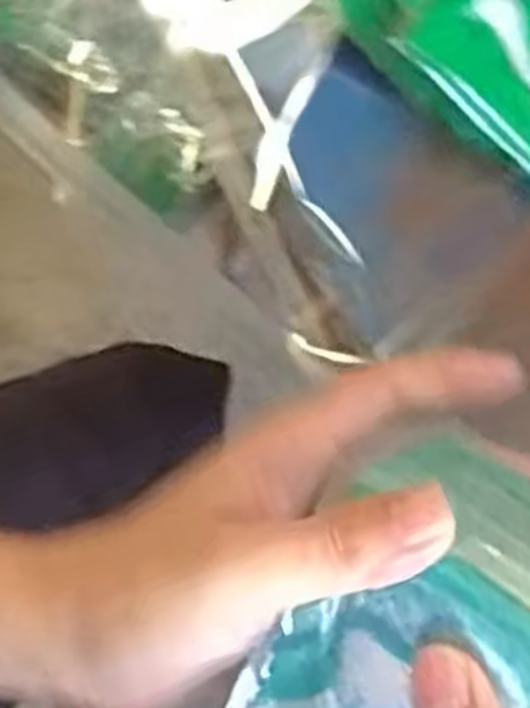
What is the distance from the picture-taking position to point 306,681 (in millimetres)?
310

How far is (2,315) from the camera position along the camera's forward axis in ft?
3.947

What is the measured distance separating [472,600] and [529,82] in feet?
0.899

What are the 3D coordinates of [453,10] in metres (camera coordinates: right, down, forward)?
(0.088, -0.159, 0.457)

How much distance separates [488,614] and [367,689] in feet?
0.145

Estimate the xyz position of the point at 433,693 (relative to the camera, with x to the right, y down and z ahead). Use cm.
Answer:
(4.2, 8.4, 27.5)

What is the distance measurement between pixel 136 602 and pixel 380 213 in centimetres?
23.8

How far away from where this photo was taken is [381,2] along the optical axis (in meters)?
0.453

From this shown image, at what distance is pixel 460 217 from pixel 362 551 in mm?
232

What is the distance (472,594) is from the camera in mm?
281

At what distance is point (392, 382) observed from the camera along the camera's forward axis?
1.098ft

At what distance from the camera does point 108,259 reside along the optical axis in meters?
1.211

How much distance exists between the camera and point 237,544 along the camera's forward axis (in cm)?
28.0

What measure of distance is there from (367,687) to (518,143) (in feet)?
0.871

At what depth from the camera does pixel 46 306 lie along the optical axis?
3.948 feet

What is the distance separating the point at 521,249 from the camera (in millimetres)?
464

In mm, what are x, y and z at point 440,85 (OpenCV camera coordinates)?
(80, -123, 457)
